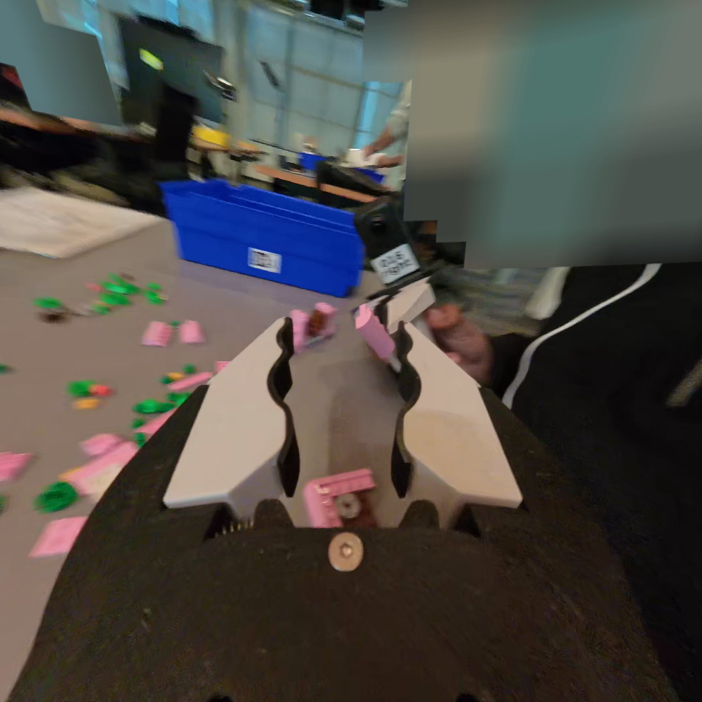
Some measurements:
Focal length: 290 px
Q: I need the actual distance from the blue bin located at (265,231) to the table located at (235,315), not the on-screen one. Give it in cm.
A: 14.3 centimeters
Q: Which of the table located at (235,315) or the pink plate located at (374,334) is the shorter distance from the camera?
A: the pink plate
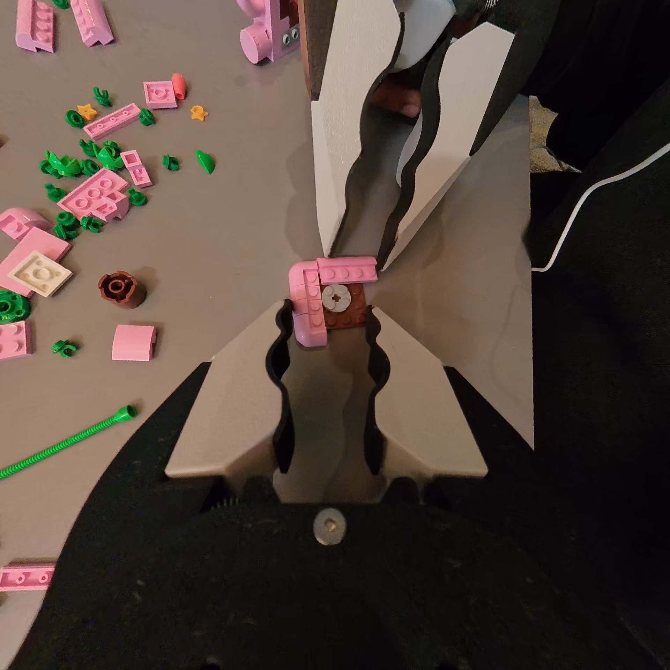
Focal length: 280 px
Q: I need the actual distance from point (329,91) to the brown round brick located at (121,290), not the on-screen one. Give it in cm.
A: 12.5 centimeters
Q: Which of the brown round brick located at (121,290) or point (191,473) is the shorter distance from the camera?
A: point (191,473)
